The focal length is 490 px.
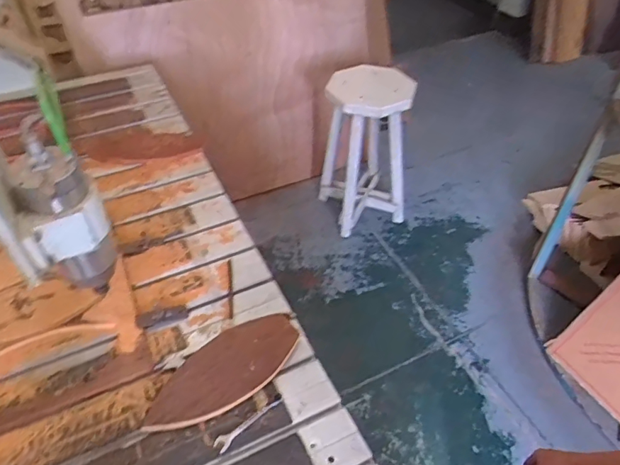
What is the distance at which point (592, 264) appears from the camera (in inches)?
74.79

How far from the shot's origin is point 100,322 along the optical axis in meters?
0.906

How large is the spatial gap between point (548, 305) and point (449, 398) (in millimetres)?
528

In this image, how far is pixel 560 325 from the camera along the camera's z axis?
172.4 centimetres

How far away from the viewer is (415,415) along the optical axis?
5.136 ft

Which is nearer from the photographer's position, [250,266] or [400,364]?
[250,266]

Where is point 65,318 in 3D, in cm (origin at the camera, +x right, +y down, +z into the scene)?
(-46.2, 16.3, 92.3)

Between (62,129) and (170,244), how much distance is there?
40.5cm

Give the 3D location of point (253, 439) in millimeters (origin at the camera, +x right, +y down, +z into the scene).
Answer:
(-90, 329, 775)

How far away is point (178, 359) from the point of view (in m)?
0.869

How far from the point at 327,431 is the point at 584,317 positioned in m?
1.257

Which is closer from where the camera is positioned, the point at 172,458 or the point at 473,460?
the point at 172,458

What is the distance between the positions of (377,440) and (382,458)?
55 millimetres

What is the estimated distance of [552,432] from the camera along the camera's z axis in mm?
1530

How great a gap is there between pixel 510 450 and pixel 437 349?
1.227ft

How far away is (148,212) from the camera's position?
112.4 cm

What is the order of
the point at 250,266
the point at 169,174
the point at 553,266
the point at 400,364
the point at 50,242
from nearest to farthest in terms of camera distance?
the point at 50,242
the point at 250,266
the point at 169,174
the point at 400,364
the point at 553,266

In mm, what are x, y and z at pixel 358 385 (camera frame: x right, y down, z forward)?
(162, 508, 1621)

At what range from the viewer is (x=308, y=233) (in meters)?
2.109

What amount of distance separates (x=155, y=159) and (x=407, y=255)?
115.0 centimetres

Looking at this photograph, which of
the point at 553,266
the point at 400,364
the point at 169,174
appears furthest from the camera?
the point at 553,266

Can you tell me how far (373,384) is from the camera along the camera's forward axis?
1.622 meters

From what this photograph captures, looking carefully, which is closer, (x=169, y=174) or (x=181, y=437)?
(x=181, y=437)
